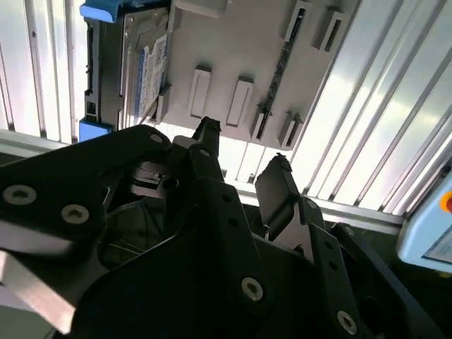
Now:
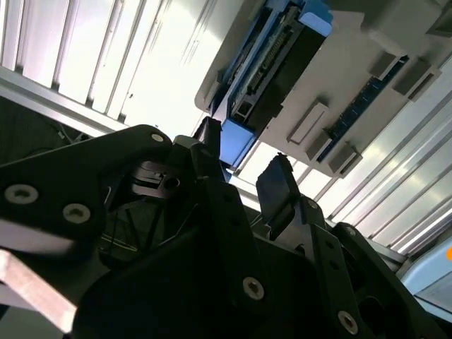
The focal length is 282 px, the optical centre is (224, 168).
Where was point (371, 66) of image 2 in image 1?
[281, 30]
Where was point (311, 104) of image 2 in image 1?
[236, 84]
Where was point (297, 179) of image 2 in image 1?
[255, 160]
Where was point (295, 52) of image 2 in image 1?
[107, 45]
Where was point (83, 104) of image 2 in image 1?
[40, 137]
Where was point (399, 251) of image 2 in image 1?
[394, 212]
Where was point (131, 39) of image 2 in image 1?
[55, 69]
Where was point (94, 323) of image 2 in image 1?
on the gripper
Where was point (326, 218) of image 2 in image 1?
[302, 194]
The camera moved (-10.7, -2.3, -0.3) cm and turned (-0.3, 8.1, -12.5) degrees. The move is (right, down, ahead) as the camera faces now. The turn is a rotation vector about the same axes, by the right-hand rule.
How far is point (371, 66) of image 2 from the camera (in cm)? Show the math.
In image 1: (281, 30)
Lens distortion: small
With the camera's turn undone = (281, 30) rotated by (0.3, -8.1, 12.5) degrees = (269, 43)
Shift in x = 269 − 371 = -102 px
Pixels from centre = 269 − 224 = 45 px
Depth = (focal length × move right − pixels from centre × move ahead) ÷ shift = (282 × (-10.7) − 45 × (-0.3)) ÷ (-102) = (-3017.4 − (-13.5)) ÷ (-102) = -3003.9 ÷ (-102) = 29.4 cm
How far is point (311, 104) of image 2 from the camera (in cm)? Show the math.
In image 1: (236, 84)
Lens distortion: small
With the camera's turn undone = (236, 84) rotated by (0.3, -8.1, 12.5) degrees = (214, 83)
Shift in x = 214 − 311 = -97 px
Pixels from centre = 214 − 224 = -10 px
Depth = (focal length × move right − pixels from centre × move ahead) ÷ shift = (282 × (-10.7) − (-10) × (-0.3)) ÷ (-97) = (-3017.4 − 3) ÷ (-97) = -3020.4 ÷ (-97) = 31.1 cm
